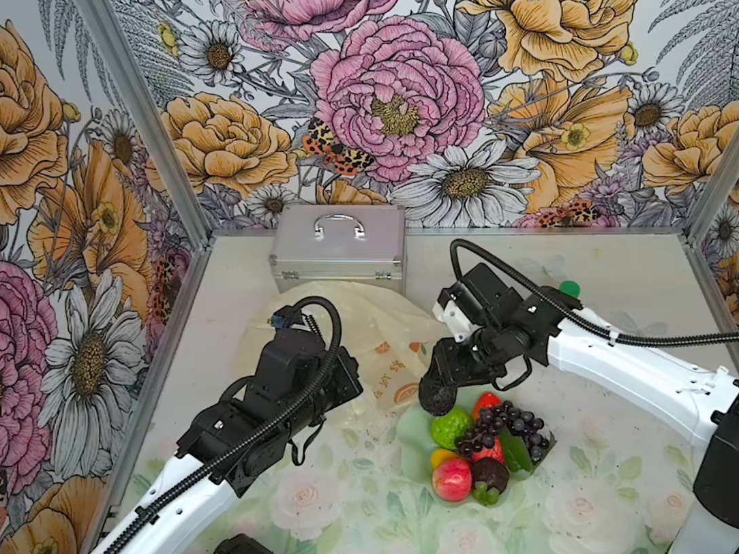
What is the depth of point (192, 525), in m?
0.47
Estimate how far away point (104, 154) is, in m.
0.92
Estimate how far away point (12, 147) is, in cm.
71.1
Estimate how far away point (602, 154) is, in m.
1.13
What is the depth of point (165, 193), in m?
1.13
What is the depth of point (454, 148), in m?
1.11
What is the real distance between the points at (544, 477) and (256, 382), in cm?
54.3
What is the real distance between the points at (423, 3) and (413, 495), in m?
0.83
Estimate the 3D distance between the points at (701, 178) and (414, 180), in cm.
65.2
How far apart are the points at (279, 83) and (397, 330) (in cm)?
53.3
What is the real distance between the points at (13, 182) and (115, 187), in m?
0.24
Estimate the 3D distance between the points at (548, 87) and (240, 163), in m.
0.68
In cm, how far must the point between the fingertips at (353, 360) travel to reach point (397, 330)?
14.5
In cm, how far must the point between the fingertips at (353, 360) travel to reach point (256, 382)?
22.6
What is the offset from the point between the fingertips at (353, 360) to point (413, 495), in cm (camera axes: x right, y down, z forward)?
8.6, 23.4, 8.3
